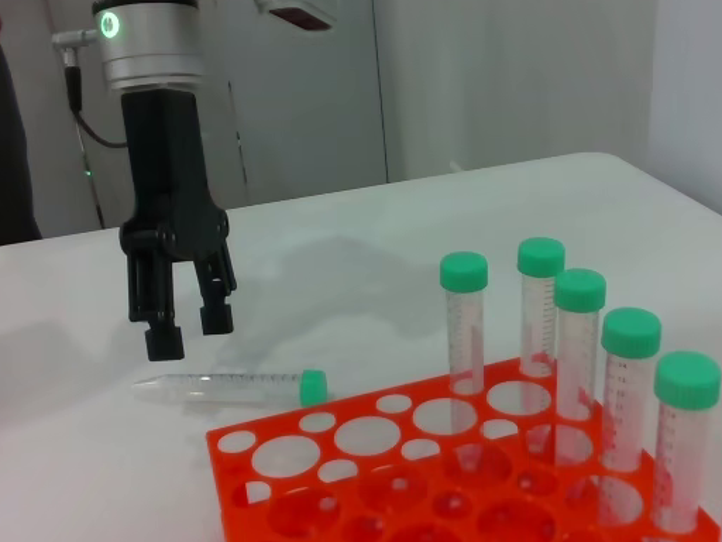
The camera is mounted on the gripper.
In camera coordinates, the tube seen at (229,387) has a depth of 474 millimeters.
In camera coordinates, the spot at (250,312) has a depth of 552 millimeters.
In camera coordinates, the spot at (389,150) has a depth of 1649 millimeters.
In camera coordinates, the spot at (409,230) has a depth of 647 millimeters.
